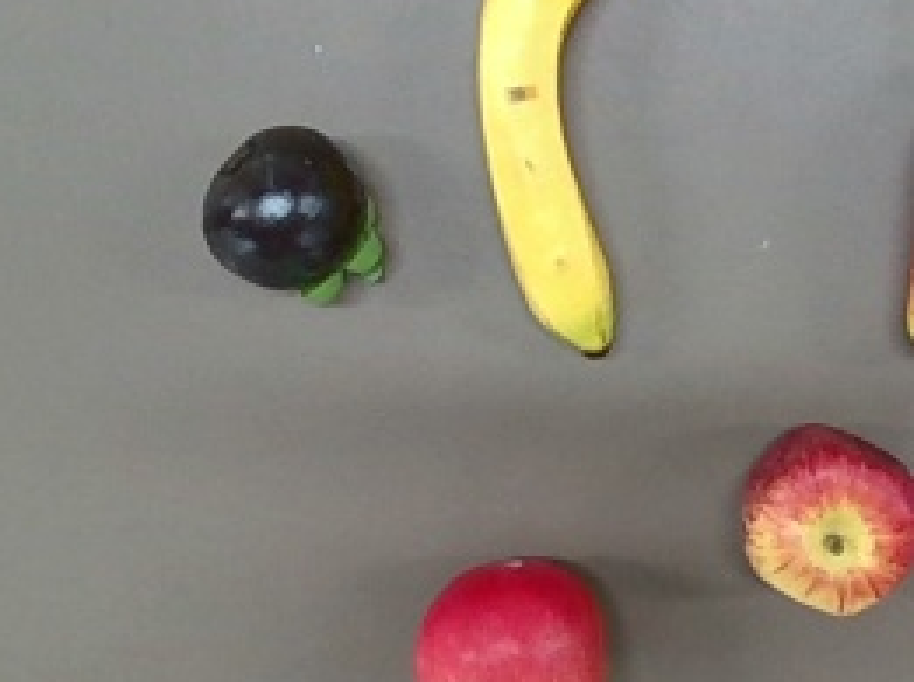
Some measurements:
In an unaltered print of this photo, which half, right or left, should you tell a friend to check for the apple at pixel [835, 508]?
right
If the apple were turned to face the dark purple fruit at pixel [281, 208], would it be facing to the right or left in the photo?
left
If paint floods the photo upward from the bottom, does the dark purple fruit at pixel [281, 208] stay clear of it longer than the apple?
yes
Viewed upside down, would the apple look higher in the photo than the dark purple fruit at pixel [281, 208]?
yes
